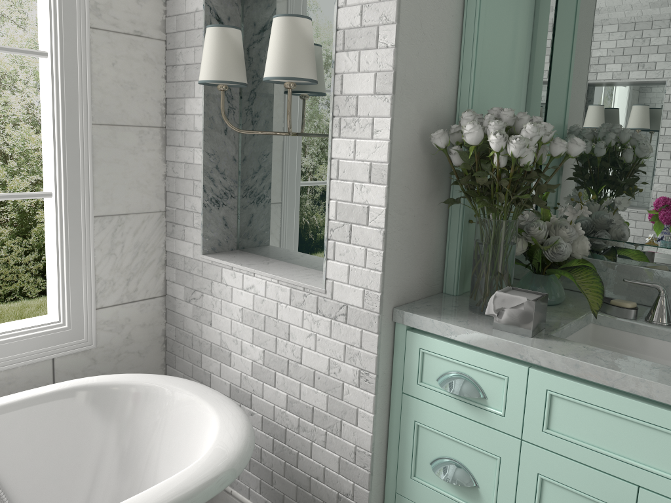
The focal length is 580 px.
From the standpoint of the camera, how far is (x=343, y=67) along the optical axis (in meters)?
1.82

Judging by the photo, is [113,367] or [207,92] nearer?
[207,92]

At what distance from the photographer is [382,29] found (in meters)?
1.71

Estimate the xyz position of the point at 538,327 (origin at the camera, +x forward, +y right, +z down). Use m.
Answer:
(1.67, 0.59, 0.29)

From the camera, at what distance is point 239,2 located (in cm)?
237

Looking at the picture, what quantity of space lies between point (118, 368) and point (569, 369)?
6.09ft

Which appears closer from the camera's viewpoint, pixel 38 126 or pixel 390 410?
pixel 390 410

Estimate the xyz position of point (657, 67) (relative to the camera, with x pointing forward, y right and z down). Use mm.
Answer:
(1939, 1076, -534)

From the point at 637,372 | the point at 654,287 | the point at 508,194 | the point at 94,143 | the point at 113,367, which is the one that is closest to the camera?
the point at 637,372

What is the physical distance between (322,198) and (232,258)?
478mm

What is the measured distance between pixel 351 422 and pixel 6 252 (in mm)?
6336

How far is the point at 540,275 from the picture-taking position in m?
1.98

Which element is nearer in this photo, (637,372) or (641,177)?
(637,372)

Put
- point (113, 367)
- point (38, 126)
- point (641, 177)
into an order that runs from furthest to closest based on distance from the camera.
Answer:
point (38, 126)
point (113, 367)
point (641, 177)

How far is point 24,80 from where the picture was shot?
22.2 feet

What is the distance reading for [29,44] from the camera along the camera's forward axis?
22.1 ft

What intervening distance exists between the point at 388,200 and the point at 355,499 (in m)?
1.01

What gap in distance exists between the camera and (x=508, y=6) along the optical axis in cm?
203

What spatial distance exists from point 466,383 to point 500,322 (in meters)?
0.20

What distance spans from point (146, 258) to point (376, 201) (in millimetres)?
1234

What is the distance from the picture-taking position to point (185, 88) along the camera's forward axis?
2395mm

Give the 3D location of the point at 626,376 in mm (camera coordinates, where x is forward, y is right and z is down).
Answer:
(1399, 702, 360)

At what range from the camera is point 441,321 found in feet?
5.70
